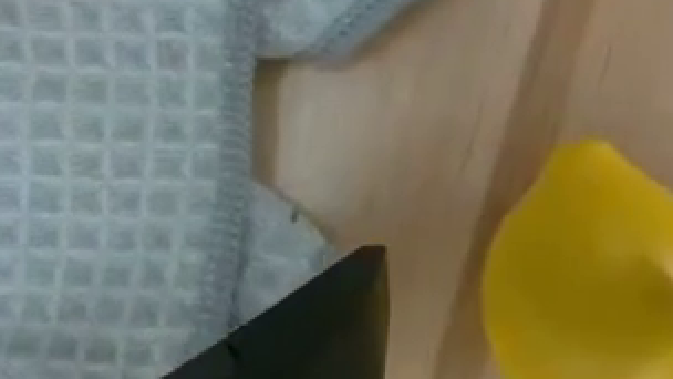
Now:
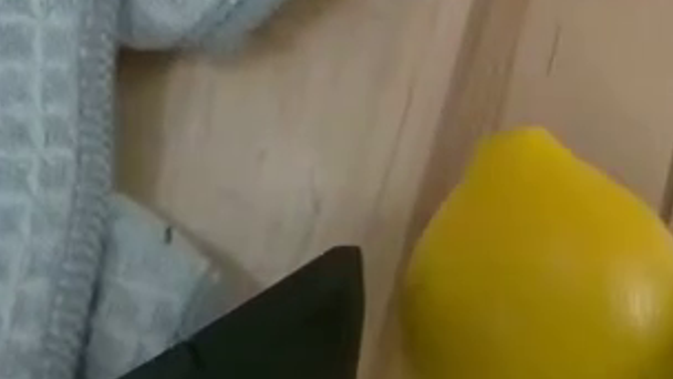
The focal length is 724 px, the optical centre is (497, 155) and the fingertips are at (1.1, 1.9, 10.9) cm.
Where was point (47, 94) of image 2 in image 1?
[198, 98]
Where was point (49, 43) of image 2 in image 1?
[200, 56]
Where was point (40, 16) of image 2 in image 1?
[192, 34]
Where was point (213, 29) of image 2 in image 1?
[329, 43]
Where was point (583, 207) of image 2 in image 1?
[638, 212]
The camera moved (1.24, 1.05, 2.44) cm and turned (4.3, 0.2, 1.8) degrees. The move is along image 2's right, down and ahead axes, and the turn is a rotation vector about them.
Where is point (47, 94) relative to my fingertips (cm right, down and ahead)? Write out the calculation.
Match in image 1: (198, 98)
Lens distortion: small
Without the rotation = (198, 98) rotated by (-4.3, -0.2, -1.8) degrees = (195, 162)
Disparity in x = 195 − 47 = 148 px
Pixels from centre = 195 − 497 = -302 px
Depth = (focal length × move right − pixels from centre × move ahead) ÷ disparity = (724 × 1.24 − (-302) × 2.44) ÷ 148 = (897.76 − (-736.88)) ÷ 148 = 1634.64 ÷ 148 = 11.0 cm
Right of the camera = (x − centre x) × depth ÷ focal length = (47 − 497) × 11.0 ÷ 724 = -6.8 cm
Down from the camera = (y − centre y) × depth ÷ focal length = (94 − 155) × 11.0 ÷ 724 = -0.9 cm
From the fingertips = (right, down, depth) − fingertips = (-6.8, -0.9, 11.0) − (1.1, 1.9, 10.9) = (-7.9, -2.8, 0.1) cm
Between the fingers? no
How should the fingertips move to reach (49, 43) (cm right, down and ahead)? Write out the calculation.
Match in image 1: (200, 56)
Lens distortion: small
Without the rotation = (200, 56) rotated by (-4.3, -0.2, -1.8) degrees = (197, 120)
Disparity in x = 197 − 49 = 148 px
Pixels from centre = 197 − 497 = -300 px
Depth = (focal length × move right − pixels from centre × move ahead) ÷ disparity = (724 × 1.24 − (-300) × 2.44) ÷ 148 = (897.76 − (-732)) ÷ 148 = 1629.76 ÷ 148 = 11.0 cm
Right of the camera = (x − centre x) × depth ÷ focal length = (49 − 497) × 11.0 ÷ 724 = -6.8 cm
Down from the camera = (y − centre y) × depth ÷ focal length = (43 − 155) × 11.0 ÷ 724 = -1.7 cm
From the fingertips = (right, down, depth) − fingertips = (-6.8, -1.7, 11.0) − (1.1, 1.9, 10.9) = (-7.9, -3.6, 0.1) cm
Between the fingers? no
